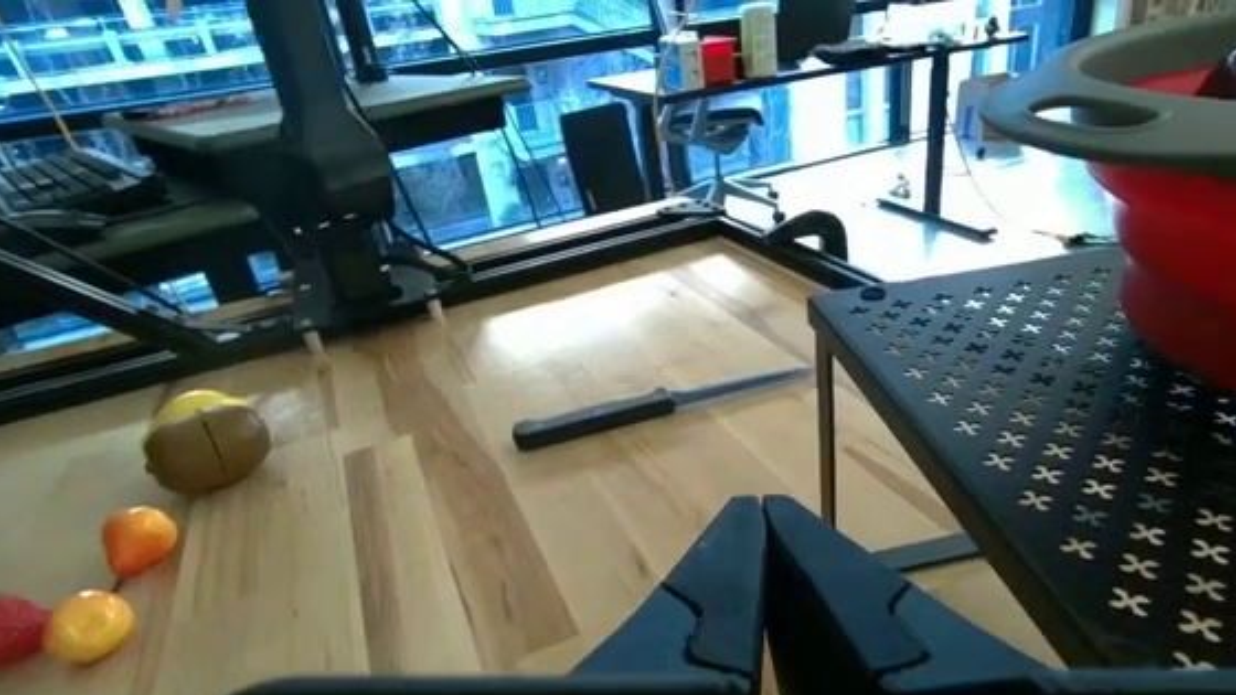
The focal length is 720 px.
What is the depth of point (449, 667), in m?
0.310
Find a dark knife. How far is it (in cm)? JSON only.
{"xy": [656, 404], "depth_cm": 47.3}
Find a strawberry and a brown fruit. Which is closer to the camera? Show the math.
Strawberry: pixel (14, 618), depth ≈ 33.2 cm
Brown fruit: pixel (206, 448), depth ≈ 43.3 cm
Compare the depths: 33.2 < 43.3
Closer: strawberry
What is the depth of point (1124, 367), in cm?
20.2
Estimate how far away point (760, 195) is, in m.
3.642
